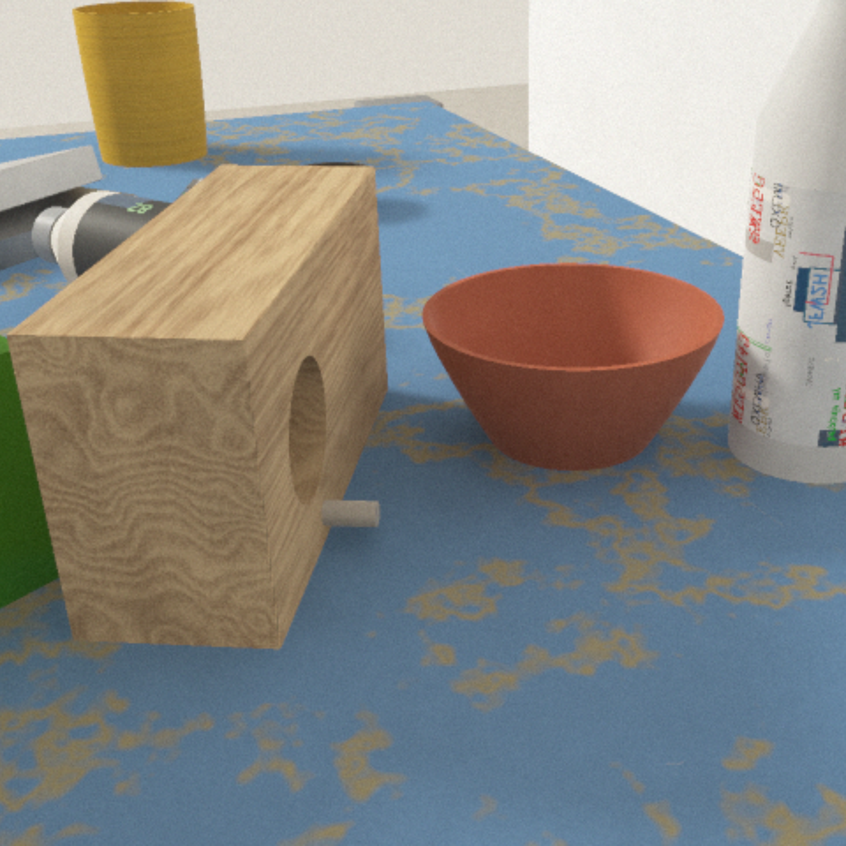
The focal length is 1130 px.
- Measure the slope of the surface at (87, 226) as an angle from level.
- Roughly 49°.
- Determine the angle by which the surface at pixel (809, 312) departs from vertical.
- Roughly 0°.
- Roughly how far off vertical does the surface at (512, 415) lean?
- Roughly 27°.
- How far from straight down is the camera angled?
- Roughly 64°.
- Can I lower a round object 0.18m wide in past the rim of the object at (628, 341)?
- No.
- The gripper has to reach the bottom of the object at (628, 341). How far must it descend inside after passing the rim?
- Roughly 0.05m.
